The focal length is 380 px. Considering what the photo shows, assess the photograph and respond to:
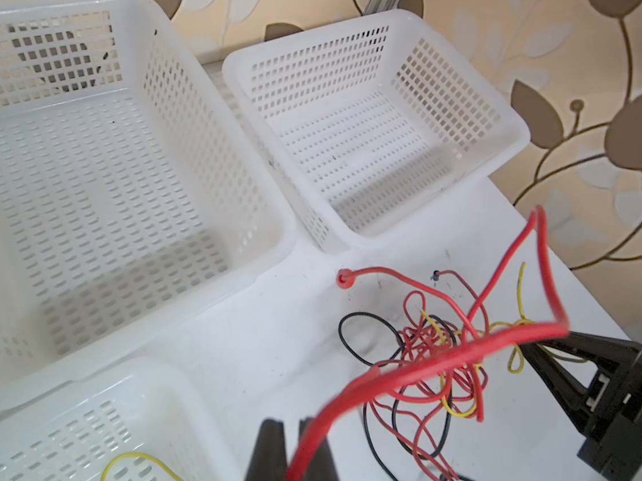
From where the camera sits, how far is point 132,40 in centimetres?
42.5

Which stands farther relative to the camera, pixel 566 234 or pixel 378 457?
pixel 566 234

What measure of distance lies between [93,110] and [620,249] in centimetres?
74.8

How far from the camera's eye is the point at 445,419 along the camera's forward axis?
16.64 inches

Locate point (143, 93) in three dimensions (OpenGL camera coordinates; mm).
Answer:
(-226, 174, -456)

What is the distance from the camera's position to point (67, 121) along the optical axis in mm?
416

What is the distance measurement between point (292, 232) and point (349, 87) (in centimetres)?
33.4

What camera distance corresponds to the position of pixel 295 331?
40.8 centimetres

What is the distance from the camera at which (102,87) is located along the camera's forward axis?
44.4 cm

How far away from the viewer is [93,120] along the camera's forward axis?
427 millimetres

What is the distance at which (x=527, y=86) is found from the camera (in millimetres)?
598

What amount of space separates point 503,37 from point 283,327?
530mm

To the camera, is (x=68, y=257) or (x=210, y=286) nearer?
(x=210, y=286)

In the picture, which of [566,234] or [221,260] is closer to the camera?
[221,260]

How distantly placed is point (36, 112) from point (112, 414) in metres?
0.34

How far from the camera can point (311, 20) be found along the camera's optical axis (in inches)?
25.08

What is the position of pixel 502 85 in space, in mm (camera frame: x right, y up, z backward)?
(288, 234, -624)
